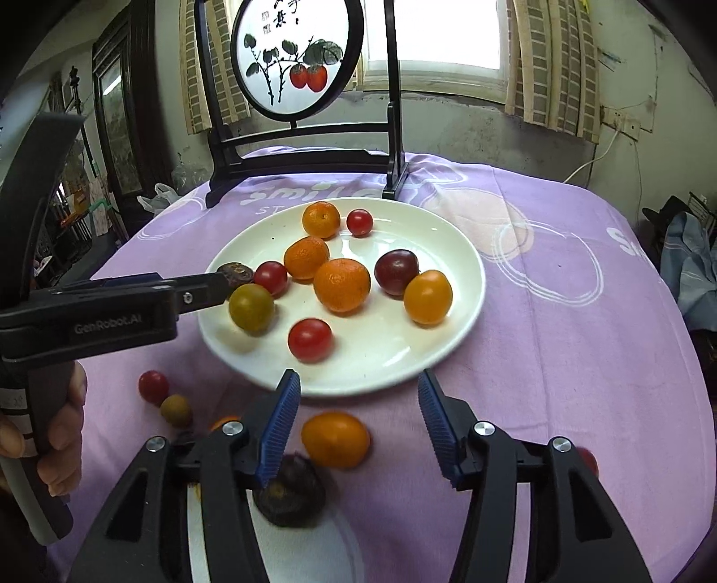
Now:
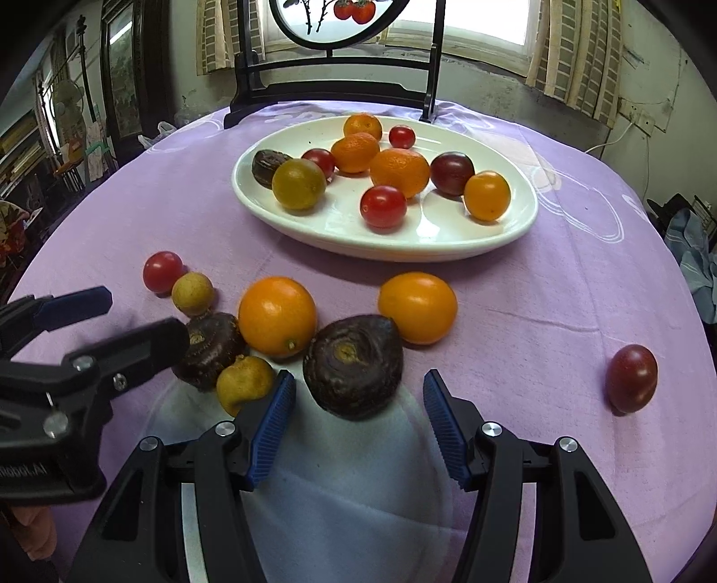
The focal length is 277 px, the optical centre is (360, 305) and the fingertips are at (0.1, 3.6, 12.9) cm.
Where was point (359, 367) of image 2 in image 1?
[288, 499]
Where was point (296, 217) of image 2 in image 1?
[250, 341]
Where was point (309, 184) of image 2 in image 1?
[256, 315]
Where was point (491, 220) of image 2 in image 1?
[434, 324]
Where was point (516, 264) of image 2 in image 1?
[457, 369]
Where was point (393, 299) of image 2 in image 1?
[313, 439]
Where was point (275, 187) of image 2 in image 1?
[231, 313]
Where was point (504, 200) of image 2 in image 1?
[444, 304]
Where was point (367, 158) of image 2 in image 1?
[314, 267]
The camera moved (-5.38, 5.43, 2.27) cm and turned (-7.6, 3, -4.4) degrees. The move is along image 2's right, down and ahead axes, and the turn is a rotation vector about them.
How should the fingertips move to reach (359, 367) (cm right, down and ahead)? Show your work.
In image 1: (288, 499)
Lens distortion: too large to triangulate
Depth by eye ≈ 10.8 cm
Right of the camera = (x - centre x) × depth / focal length = (359 - 360) × 10.8 / 277 = 0.0 cm
Down from the camera = (y - centre y) × depth / focal length = (367 - 305) × 10.8 / 277 = 2.4 cm
From the fingertips = (right, down, depth) - fingertips = (0.0, 2.4, 10.8) - (0.1, 3.6, 12.9) = (-0.1, -1.2, -2.1) cm
Between the fingers? maybe
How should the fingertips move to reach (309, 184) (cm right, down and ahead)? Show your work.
In image 1: (256, 315)
Lens distortion: too large to triangulate
Depth by eye ≈ 17.0 cm
Right of the camera ≈ -3.3 cm
Down from the camera ≈ -8.1 cm
From the fingertips = (right, down, depth) - fingertips = (-3.3, -8.1, 17.0) - (0.1, 3.6, 12.9) = (-3.4, -11.7, 4.1) cm
Between the fingers? no
